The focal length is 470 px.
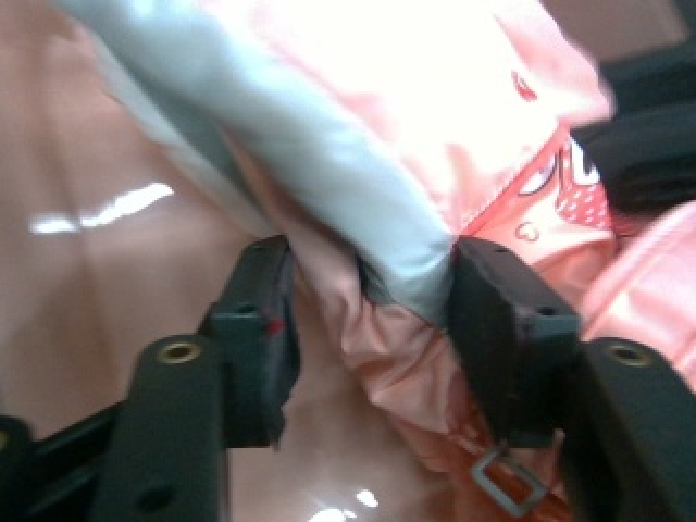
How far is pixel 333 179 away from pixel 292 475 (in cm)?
10.6

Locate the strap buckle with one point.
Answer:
(507, 479)

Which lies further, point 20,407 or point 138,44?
point 20,407

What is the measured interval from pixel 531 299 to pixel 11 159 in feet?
0.53

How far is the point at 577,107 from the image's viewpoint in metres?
0.15

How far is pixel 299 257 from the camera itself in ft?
0.35

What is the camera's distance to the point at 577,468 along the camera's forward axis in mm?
70

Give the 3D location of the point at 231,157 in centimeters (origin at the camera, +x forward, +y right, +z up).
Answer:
(10.1, -2.5, 2.2)

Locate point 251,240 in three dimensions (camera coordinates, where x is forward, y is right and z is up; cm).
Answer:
(16.6, -3.4, 0.7)

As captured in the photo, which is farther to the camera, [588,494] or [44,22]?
[44,22]

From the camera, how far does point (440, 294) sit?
103 mm

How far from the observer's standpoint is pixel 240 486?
146 mm

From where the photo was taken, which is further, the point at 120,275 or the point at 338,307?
the point at 120,275

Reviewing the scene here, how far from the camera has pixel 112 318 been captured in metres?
0.15

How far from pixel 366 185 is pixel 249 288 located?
1.17 inches

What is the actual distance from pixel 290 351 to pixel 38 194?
0.371 feet

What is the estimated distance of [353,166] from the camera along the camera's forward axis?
0.09 metres

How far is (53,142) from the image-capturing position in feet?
0.51
